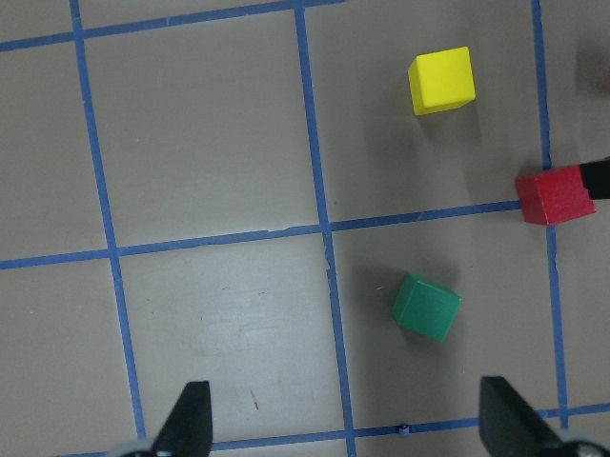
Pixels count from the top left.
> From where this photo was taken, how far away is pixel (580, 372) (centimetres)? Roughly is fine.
49 cm
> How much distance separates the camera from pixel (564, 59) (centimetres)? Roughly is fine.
46 cm
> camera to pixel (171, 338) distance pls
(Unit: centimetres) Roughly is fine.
50 cm
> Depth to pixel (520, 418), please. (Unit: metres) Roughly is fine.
0.12 m
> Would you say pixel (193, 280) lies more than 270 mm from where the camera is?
yes
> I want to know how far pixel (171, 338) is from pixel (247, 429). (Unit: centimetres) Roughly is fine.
14 cm
